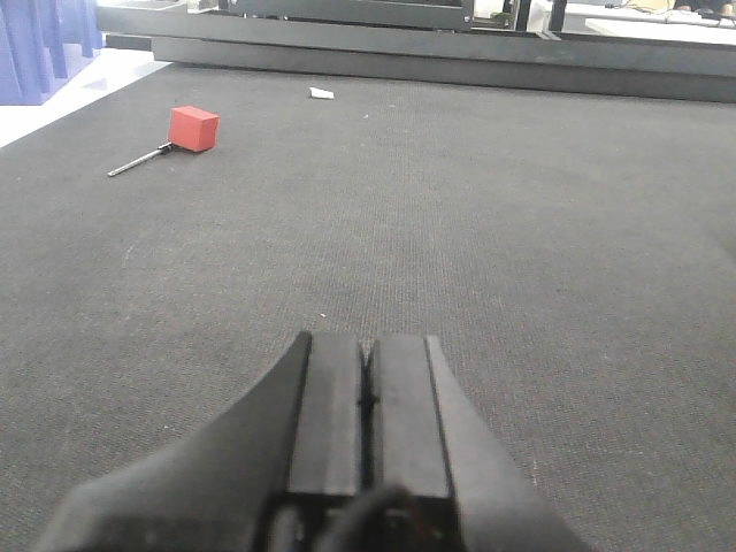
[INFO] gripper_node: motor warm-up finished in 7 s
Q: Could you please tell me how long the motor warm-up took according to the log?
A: The motor warm-up took 7 s.
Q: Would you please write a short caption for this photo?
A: Robot gripper over a dark tabletop
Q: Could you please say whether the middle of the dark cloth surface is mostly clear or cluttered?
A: The middle of the dark surface is mostly clear.
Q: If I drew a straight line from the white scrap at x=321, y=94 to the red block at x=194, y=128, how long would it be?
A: That's roughly 295 mm.
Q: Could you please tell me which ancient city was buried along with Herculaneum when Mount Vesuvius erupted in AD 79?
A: The city of Pompeii was buried in that eruption.
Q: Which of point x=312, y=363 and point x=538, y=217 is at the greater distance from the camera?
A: point x=538, y=217
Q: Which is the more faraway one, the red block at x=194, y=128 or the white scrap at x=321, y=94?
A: My answer is the white scrap.
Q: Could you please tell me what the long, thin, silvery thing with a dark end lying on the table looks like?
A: A thin metal rod
